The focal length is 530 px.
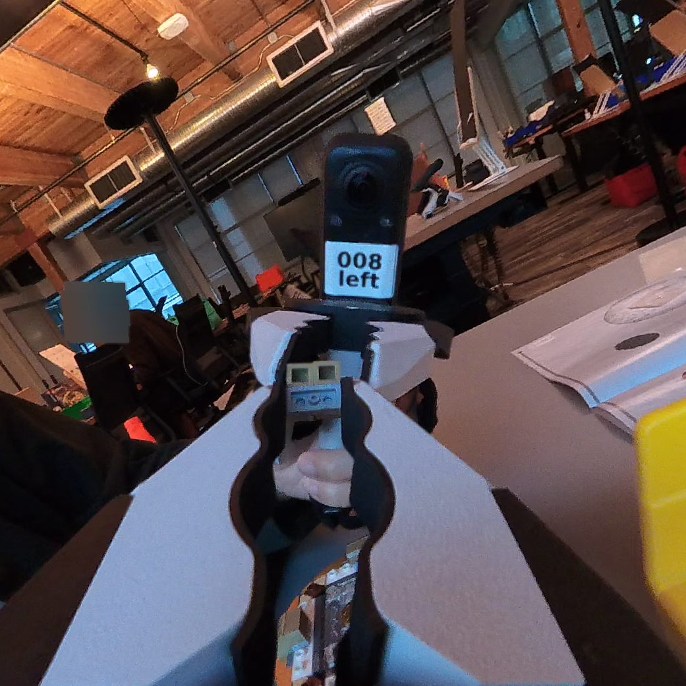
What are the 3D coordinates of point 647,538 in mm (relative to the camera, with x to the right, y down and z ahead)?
(92, 60, 156)

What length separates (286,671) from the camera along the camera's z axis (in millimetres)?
204

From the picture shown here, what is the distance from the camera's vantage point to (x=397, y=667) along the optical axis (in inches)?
2.51

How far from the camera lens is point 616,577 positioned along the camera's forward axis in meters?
0.23

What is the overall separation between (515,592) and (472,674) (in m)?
0.02

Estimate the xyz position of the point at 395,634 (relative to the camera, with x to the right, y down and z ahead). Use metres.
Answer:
(0.007, 0.039, 0.065)

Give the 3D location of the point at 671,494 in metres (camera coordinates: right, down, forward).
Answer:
(0.095, 0.045, 0.153)

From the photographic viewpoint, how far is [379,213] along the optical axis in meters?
0.29

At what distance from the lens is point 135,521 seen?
3.28 inches

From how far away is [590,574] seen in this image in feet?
0.25

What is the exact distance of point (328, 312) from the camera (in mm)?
262

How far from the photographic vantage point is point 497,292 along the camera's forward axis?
380.5 centimetres

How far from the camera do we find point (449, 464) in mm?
100
